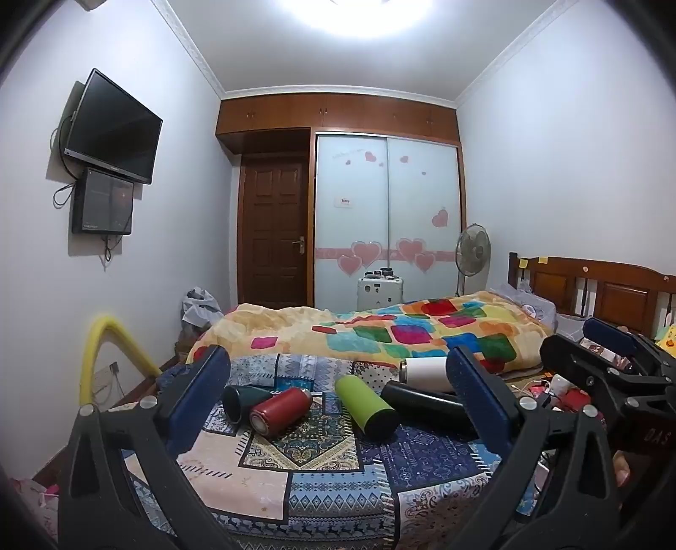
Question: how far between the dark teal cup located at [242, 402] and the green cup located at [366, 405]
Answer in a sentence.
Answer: The direct distance between the dark teal cup located at [242, 402] and the green cup located at [366, 405] works out to 0.214 metres.

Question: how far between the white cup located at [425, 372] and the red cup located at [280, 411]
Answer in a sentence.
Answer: The direct distance between the white cup located at [425, 372] and the red cup located at [280, 411] works out to 0.299 metres.

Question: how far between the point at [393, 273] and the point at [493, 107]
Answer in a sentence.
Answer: The direct distance between the point at [393, 273] and the point at [493, 107] works out to 1.766 metres.

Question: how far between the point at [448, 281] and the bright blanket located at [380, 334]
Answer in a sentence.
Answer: The direct distance between the point at [448, 281] and the bright blanket located at [380, 334] works out to 1.721 metres.

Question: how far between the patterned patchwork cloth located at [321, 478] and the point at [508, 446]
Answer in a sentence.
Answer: The direct distance between the patterned patchwork cloth located at [321, 478] and the point at [508, 446] works out to 0.314 metres.

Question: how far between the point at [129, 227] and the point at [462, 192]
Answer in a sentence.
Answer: The direct distance between the point at [129, 227] and the point at [462, 192] works out to 2.780 metres.

